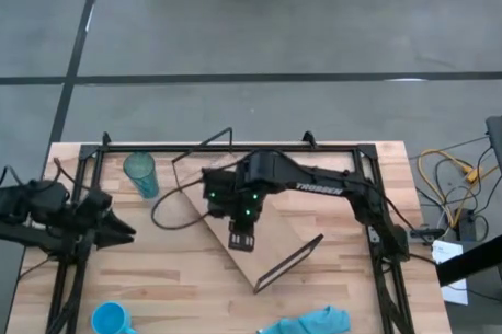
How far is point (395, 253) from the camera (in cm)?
90.1
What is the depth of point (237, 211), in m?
0.765
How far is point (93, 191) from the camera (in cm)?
75.1
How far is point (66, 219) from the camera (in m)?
0.710
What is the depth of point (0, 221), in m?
0.852
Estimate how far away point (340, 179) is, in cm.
66.0
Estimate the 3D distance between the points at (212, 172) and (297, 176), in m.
0.161
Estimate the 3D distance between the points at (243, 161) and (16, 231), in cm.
59.9
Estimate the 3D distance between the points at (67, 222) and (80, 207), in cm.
4.2
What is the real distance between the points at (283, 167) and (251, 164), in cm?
5.9
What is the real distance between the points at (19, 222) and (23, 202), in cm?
4.2
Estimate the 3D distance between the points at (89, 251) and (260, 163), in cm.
36.6
